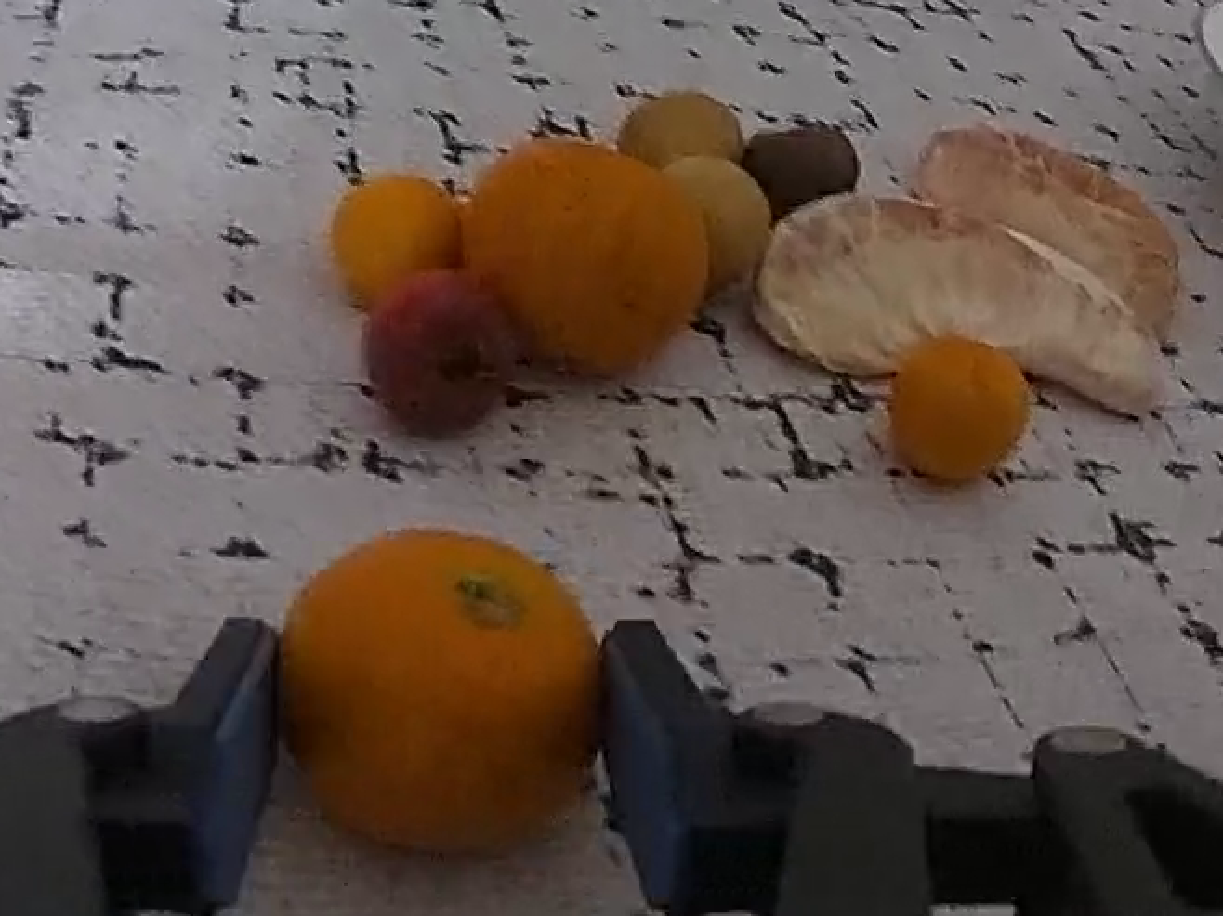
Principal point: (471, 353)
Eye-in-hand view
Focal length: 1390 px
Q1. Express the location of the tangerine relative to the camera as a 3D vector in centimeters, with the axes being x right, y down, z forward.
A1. (-0.1, 3.7, 13.6)

